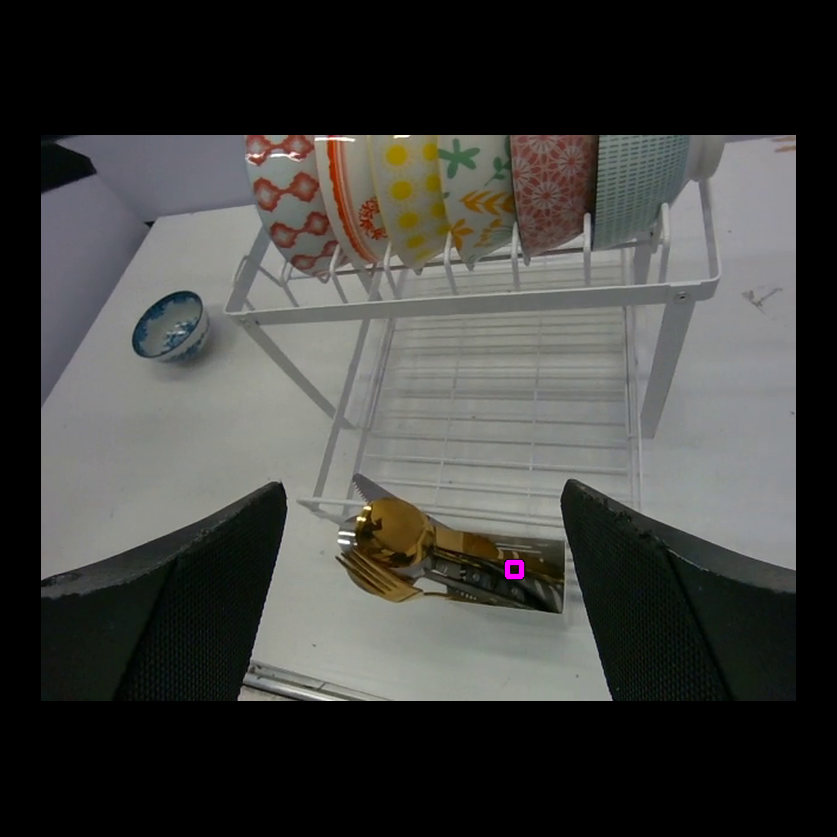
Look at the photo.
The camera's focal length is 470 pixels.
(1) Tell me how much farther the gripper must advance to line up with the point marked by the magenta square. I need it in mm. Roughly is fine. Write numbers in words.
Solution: fifty-four millimetres
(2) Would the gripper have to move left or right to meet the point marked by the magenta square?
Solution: right
